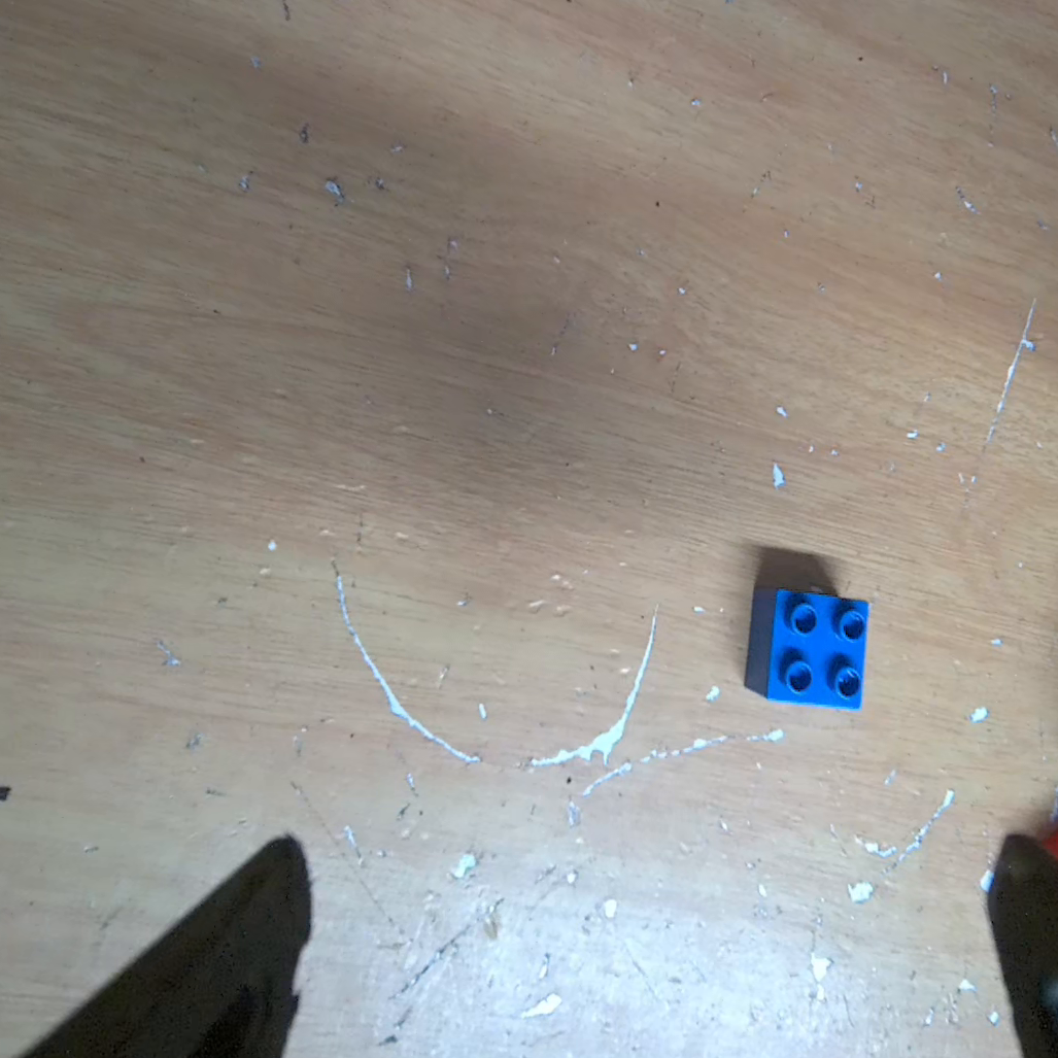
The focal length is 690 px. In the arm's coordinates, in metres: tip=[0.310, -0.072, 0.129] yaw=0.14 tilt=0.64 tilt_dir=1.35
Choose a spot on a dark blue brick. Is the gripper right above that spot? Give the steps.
Dark blue brick: at (807, 630)
Spot straight below the gripper: (532, 701)
Error right in the picture ≈ 0.083 m
Error up in the picture ≈ 0.020 m
Picture right, in the arm's axes = (cos(yaw), sin(yaw)) = (cos(0.14), sin(0.14)) = (0.990, 0.140)
Picture up, in the arm's axes = (-sin(yaw), cos(yaw)) = (-0.140, 0.990)
Move = error right · picture right + error up · picture up = 0.083 · (0.990, 0.140) + 0.020 · (-0.140, 0.990) = (0.079, 0.031) m
Target = tip + move = (0.310, -0.072) + (0.079, 0.031) = (0.389, -0.041) m
Length of the move = √(0.079² + 0.031²) = 0.085 m
Lined up (within 0.02 m)? 0.085 ≥ 0.02, so no
